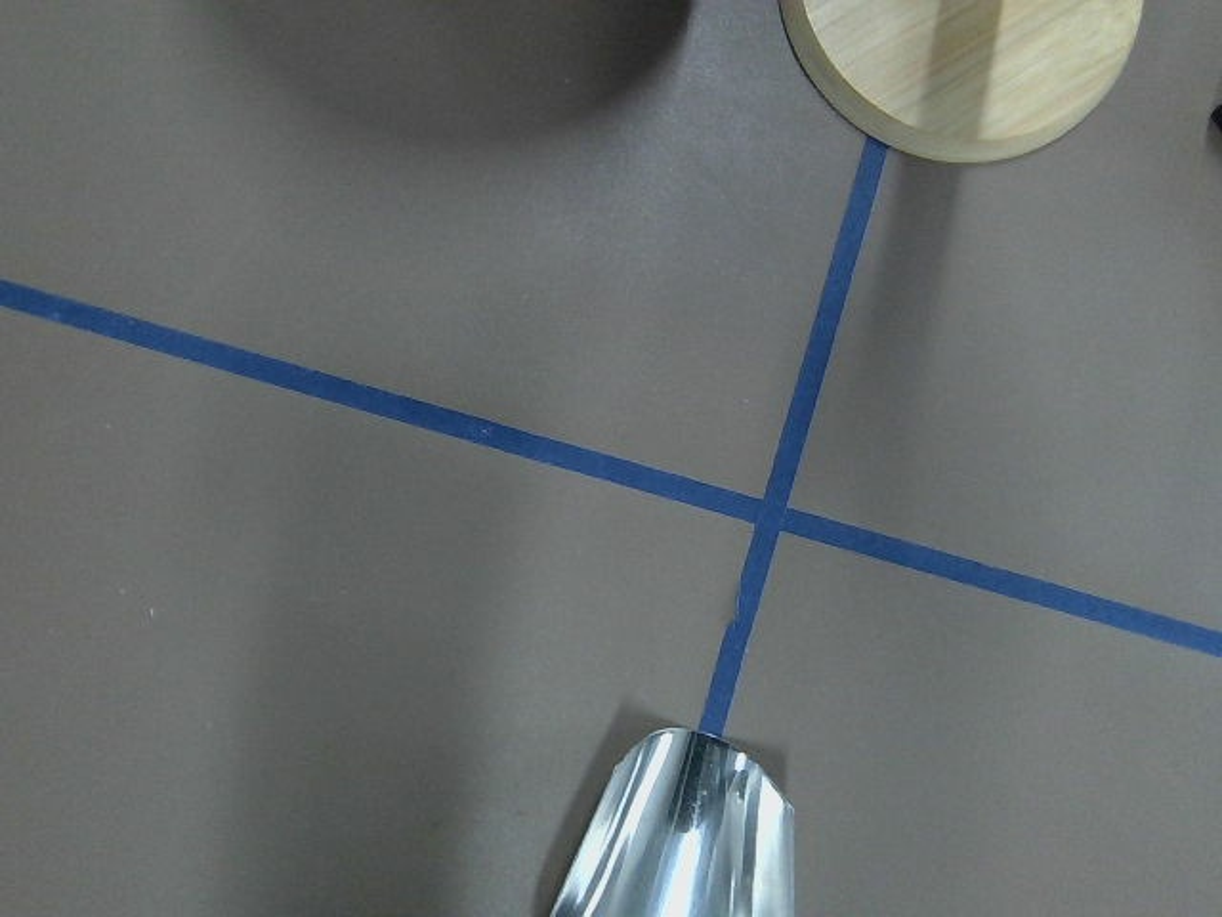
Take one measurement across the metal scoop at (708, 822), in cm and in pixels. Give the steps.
Real span ≈ 7.7 cm
Edge pixels: (590, 822), (791, 822)
Span in pixels = 791 - 590 = 201 px
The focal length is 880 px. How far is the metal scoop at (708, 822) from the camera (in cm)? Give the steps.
Depth = focal length · real span / span in pixels = 880 · 7.7 / 201 = 33.7 cm
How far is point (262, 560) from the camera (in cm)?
34.0
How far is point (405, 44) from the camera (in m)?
0.35
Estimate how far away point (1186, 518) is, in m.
0.36
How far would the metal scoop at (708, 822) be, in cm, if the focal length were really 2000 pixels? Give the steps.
Depth = focal length · real span / span in pixels = 2000 · 7.7 / 201 = 76.6 cm
